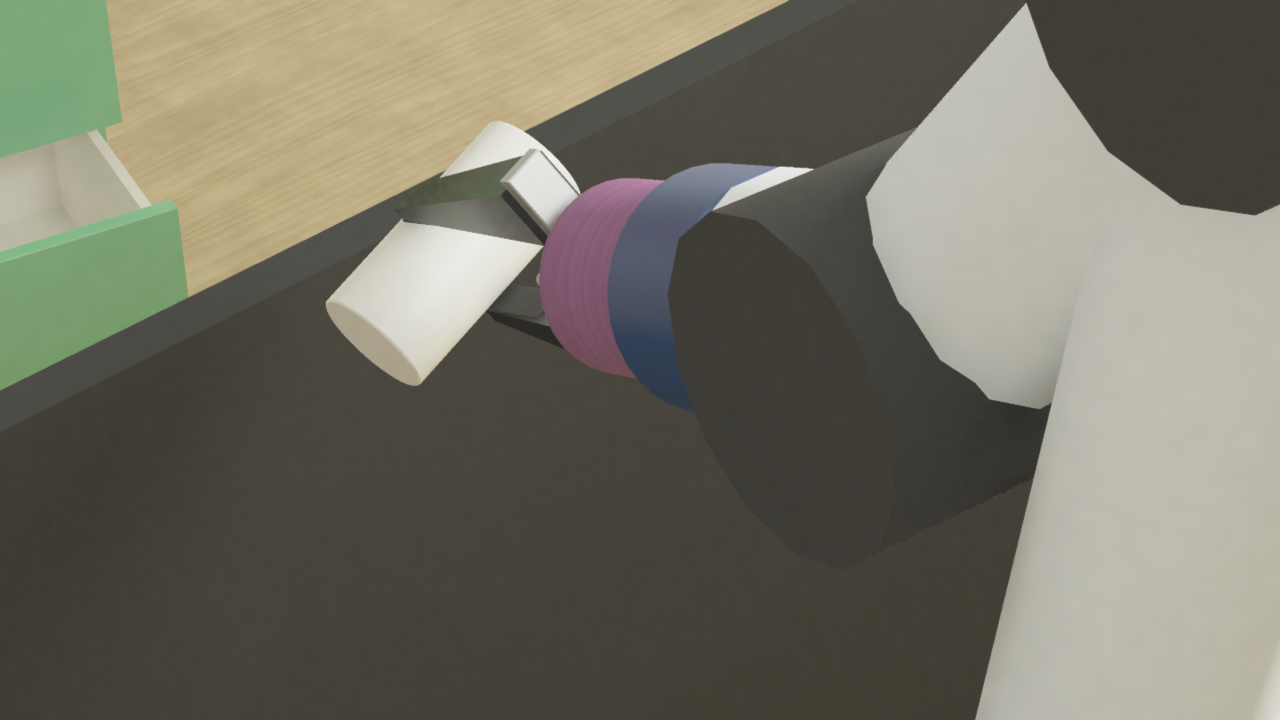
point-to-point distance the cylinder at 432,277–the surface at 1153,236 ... 404 millimeters
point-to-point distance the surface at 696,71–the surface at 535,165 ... 375 millimeters
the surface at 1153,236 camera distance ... 610 millimeters
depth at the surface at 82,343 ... 2086 millimeters
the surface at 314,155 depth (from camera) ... 2683 millimeters
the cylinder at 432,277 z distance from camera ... 976 millimeters
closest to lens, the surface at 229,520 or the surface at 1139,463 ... The surface at 1139,463
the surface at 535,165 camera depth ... 885 millimeters
